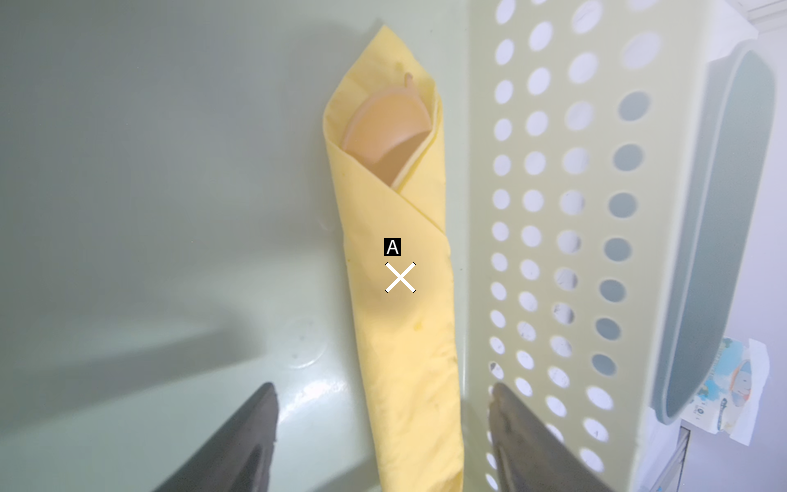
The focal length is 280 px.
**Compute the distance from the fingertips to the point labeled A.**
approximately 1.6 in

